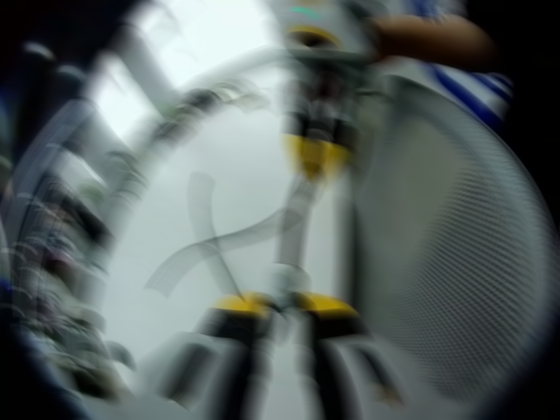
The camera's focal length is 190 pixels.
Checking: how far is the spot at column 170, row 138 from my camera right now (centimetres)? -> 113.9 cm
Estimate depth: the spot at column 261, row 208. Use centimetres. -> 39.0 cm
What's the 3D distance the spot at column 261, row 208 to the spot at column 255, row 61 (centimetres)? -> 211.0 cm
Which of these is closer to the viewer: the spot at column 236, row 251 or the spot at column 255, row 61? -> The spot at column 236, row 251
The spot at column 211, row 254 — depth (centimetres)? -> 37.0 cm
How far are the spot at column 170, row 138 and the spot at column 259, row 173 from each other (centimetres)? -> 114.9 cm
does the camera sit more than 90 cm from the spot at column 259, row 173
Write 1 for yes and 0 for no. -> 0
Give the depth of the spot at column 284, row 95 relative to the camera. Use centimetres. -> 73.4 cm
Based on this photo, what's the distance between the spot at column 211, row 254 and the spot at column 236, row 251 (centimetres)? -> 6.7 cm
